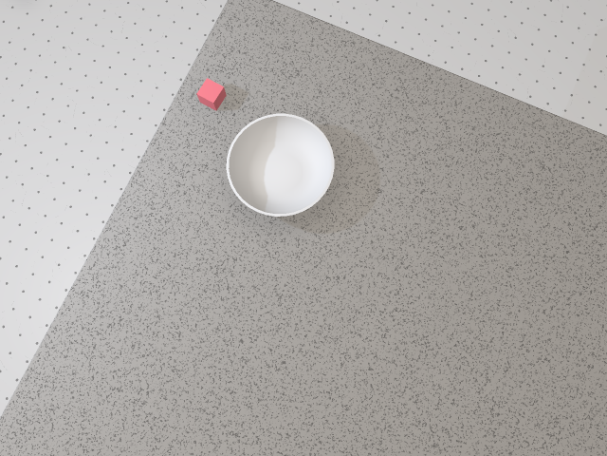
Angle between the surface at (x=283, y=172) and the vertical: 90 deg
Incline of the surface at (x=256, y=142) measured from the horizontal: 40 deg
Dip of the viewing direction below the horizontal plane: 76 deg
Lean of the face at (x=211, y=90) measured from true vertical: 90 deg
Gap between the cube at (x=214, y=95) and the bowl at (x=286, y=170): 2 inches
